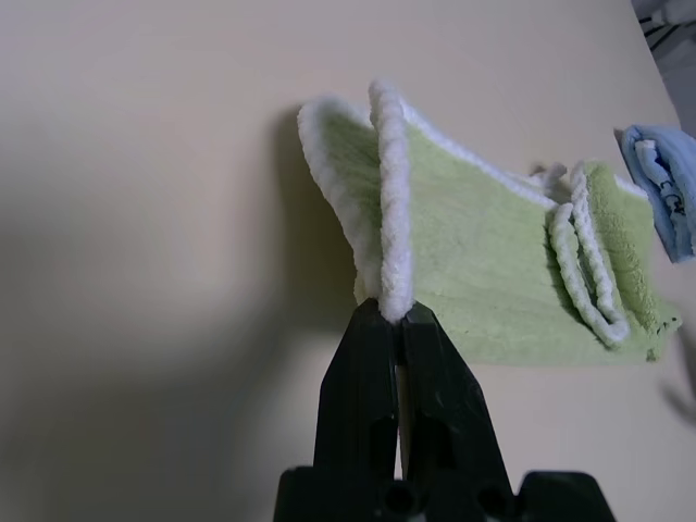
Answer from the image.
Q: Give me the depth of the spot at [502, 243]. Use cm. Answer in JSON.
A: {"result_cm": 22.3}
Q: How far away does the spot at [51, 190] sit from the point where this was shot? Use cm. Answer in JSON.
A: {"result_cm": 13.3}
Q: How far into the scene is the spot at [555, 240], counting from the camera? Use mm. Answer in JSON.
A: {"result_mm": 271}
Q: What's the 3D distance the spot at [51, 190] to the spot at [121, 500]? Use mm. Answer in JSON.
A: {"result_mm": 96}
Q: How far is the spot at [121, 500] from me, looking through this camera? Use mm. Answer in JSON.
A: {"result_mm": 124}
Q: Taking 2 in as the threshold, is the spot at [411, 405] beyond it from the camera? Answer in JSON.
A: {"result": true}
